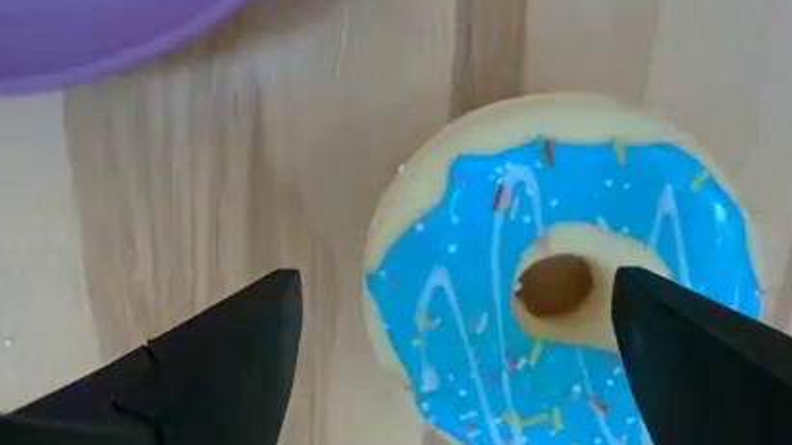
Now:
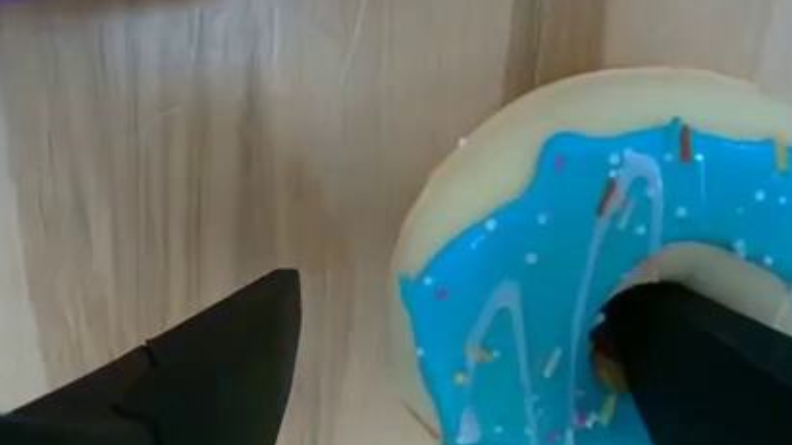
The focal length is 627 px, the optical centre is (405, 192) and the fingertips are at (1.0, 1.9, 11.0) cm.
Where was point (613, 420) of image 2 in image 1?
[539, 361]
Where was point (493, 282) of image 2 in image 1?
[428, 268]
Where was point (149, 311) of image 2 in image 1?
[179, 307]
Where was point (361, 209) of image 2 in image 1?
[341, 217]
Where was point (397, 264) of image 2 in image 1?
[365, 261]
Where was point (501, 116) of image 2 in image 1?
[431, 143]
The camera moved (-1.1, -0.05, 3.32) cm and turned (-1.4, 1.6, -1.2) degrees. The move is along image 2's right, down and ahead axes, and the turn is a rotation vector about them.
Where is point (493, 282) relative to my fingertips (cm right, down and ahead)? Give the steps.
Match in image 1: (428, 268)
Lens distortion: small
Corrected for the turn = (428, 268) rotated by (1.4, -1.6, 1.2) degrees = (409, 253)
Parallax in x = 409 - 493 = -84 px
Pixels from centre = 409 - 405 = 4 px
Depth = (focal length · move right - pixels from centre · move ahead) / parallax = (627 · (-1.1) - 4 · 3.32) / (-84) = (-689.7 - 13.28) / (-84) = -702.98 / (-84) = 8.4 cm
Right of the camera = (x - centre x) · depth / focal length = (493 - 405) · 8.4 / 627 = 1.2 cm
Down from the camera = (y - centre y) · depth / focal length = (282 - 192) · 8.4 / 627 = 1.2 cm
From the fingertips = (right, down, depth) - fingertips = (1.2, 1.2, 8.4) - (1.0, 1.9, 11.0) = (0.2, -0.7, -2.6) cm
Between the fingers? maybe
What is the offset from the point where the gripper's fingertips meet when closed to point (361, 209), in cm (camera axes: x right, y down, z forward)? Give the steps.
Match in image 1: (341, 217)
Lens distortion: small
Corrected for the turn = (341, 217) rotated by (1.4, -1.6, 1.2) degrees = (323, 200)
Parallax in x = 323 - 361 = -38 px
Pixels from centre = 323 - 405 = -82 px
Depth = (focal length · move right - pixels from centre · move ahead) / parallax = (627 · (-1.1) - (-82) · 3.32) / (-38) = (-689.7 - (-272.24)) / (-38) = -417.46 / (-38) = 11.0 cm
Right of the camera = (x - centre x) · depth / focal length = (361 - 405) · 11.0 / 627 = -0.8 cm
Down from the camera = (y - centre y) · depth / focal length = (209 - 192) · 11.0 / 627 = 0.3 cm
From the fingertips = (right, down, depth) - fingertips = (-0.8, 0.3, 11.0) - (1.0, 1.9, 11.0) = (-1.8, -1.6, 0.0) cm
Between the fingers? maybe
